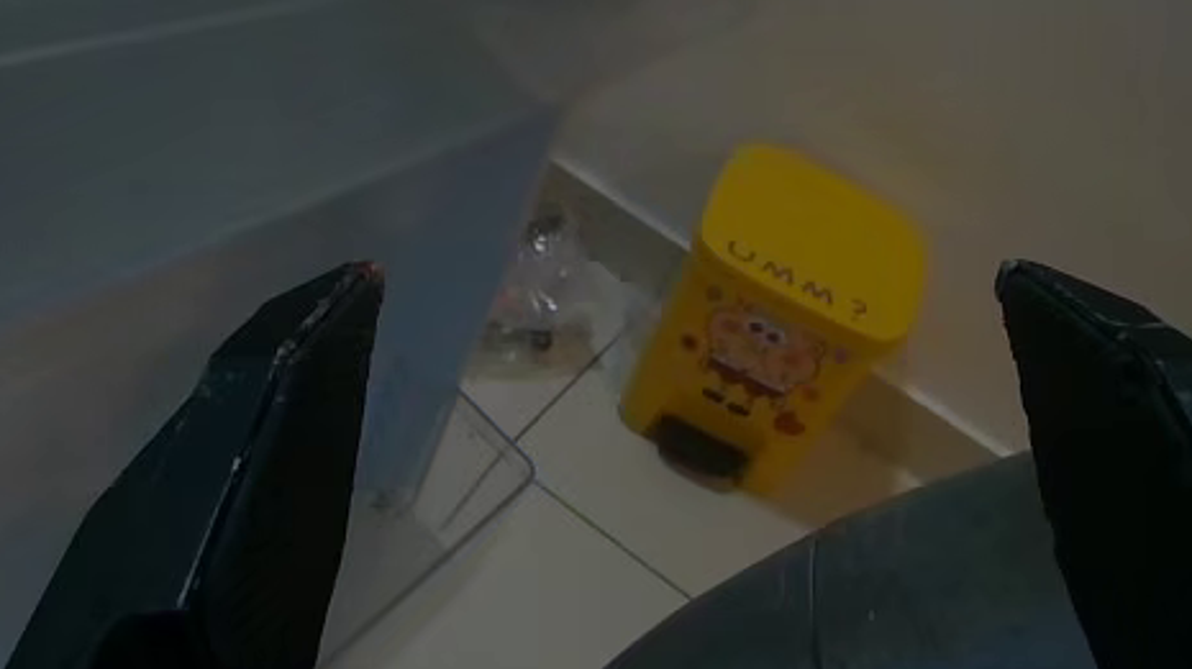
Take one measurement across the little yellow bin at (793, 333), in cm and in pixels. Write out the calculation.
Actual size ≈ 20.1 cm
Edges: (678, 284), (874, 368)
Apparent size = sqrt((874 - 678)^2 + (368 - 284)^2) = 213 px
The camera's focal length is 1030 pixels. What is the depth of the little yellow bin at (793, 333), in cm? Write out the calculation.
Depth = focal length * actual size / apparent size = 1030 * 20.1 / 213 = 97.2 cm
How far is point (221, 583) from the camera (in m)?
0.07
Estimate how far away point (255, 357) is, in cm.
8.6
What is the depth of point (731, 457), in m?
1.08
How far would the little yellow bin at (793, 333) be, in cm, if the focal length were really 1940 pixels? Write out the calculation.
Depth = focal length * actual size / apparent size = 1940 * 20.1 / 213 = 183.1 cm
